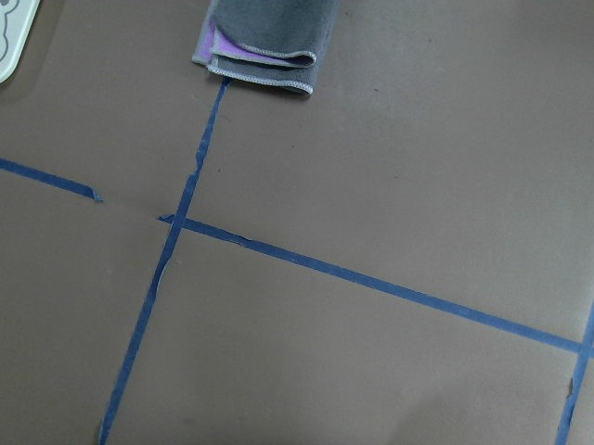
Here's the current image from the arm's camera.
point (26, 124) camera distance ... 0.41 meters
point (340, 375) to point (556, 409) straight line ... 0.20 meters
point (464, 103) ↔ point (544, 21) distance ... 0.12 meters
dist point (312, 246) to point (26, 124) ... 0.30 meters
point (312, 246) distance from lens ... 0.41 meters
